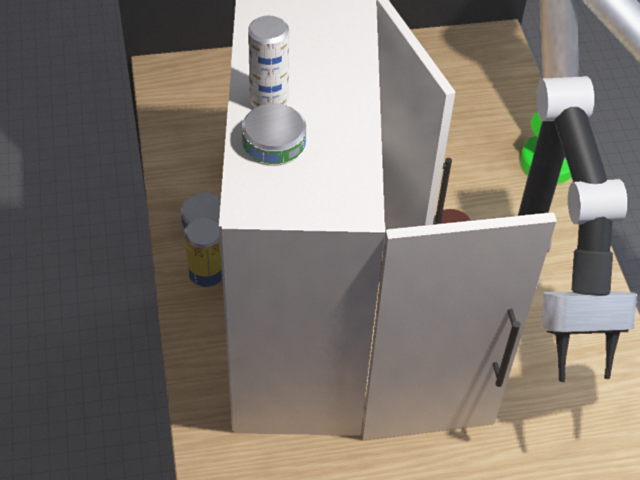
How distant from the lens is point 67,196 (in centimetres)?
326.8

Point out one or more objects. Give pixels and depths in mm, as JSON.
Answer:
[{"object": "can", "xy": [203, 252], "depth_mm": 1953}]

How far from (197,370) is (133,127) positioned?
1644 millimetres

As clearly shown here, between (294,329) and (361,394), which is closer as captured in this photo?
(294,329)

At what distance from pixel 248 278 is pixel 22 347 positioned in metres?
1.595

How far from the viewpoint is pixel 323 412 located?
1807 millimetres

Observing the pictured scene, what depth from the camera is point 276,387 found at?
5.732 feet

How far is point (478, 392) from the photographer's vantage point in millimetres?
1791

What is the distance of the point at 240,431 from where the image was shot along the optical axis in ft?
6.092

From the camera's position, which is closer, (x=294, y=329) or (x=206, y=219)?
(x=294, y=329)

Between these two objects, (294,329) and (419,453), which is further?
(419,453)

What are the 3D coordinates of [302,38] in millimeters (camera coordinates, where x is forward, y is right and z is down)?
(1659, -25, -290)

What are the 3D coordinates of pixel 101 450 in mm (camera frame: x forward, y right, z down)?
(2784, -528, 508)

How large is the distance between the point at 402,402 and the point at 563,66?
26.45 inches

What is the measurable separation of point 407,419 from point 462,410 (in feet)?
0.291

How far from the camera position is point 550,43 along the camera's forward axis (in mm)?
1989

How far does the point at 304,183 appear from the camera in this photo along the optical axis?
58.70 inches

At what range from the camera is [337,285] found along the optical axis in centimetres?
153.7
